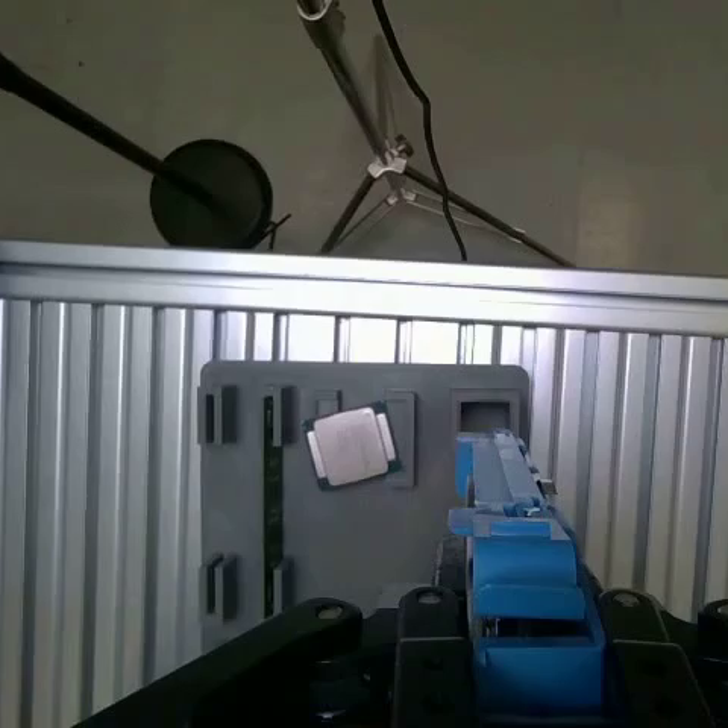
Set the gripper width for the silver processor chip at [351, 446]: how wide is it?
(A) 5.0 centimetres
(B) 1.1 centimetres
(C) 0.5 centimetres
(D) 2.3 centimetres
Answer:
(A)
What depth would a depth sensor at the camera report for the grey fixture tray at [243, 531]?
(A) 57.6 centimetres
(B) 37.2 centimetres
Answer:
(B)
Calculate the distance from the grey fixture tray at [243, 531] to the silver processor chip at [351, 446].
(A) 3.4 centimetres
(B) 5.4 centimetres
(C) 8.8 centimetres
Answer:
(C)
